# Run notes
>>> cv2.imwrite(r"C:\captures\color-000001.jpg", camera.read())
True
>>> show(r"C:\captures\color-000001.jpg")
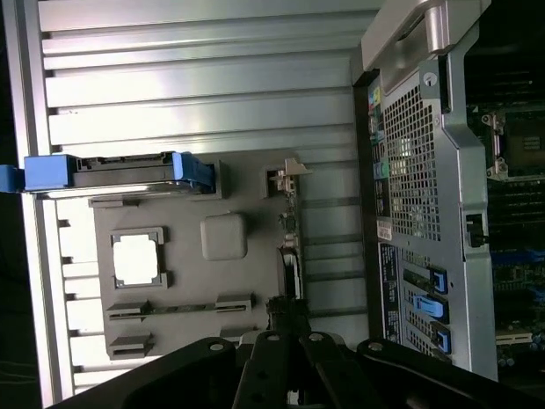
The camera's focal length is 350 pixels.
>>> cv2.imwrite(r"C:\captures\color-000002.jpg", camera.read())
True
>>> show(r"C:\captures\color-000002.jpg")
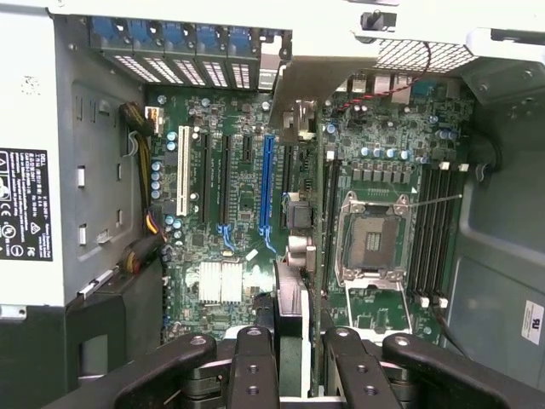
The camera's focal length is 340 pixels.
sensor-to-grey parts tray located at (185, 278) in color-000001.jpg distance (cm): 36.4
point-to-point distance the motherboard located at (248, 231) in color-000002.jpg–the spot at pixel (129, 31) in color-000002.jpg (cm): 20.3
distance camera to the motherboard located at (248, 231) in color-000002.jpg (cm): 34.5
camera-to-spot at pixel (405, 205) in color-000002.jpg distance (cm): 34.6
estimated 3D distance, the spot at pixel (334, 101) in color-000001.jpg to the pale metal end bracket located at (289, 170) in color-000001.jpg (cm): 15.9
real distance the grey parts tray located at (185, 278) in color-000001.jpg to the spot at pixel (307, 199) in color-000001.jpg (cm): 15.5
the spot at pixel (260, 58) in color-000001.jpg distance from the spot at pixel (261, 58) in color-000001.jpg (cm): 0.1
